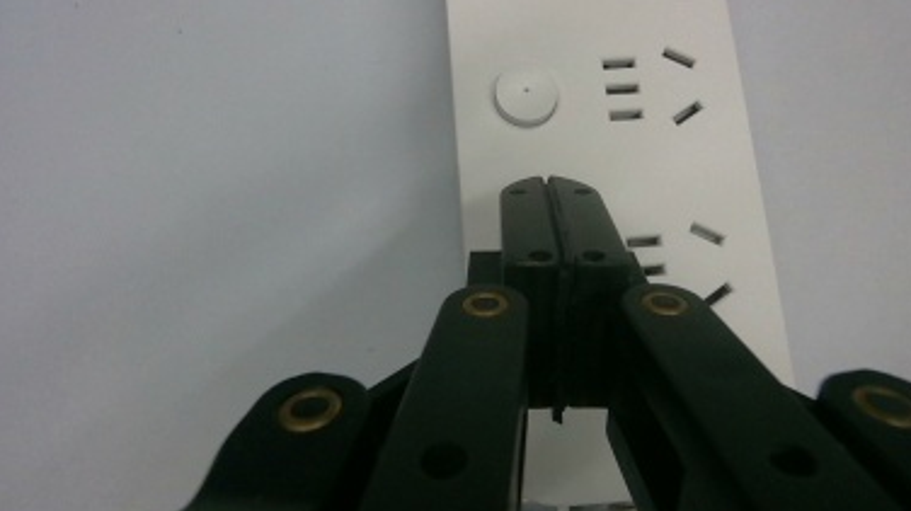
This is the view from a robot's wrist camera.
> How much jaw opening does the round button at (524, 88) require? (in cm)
approximately 1.5 cm
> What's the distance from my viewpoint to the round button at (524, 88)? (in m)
approximately 0.126 m
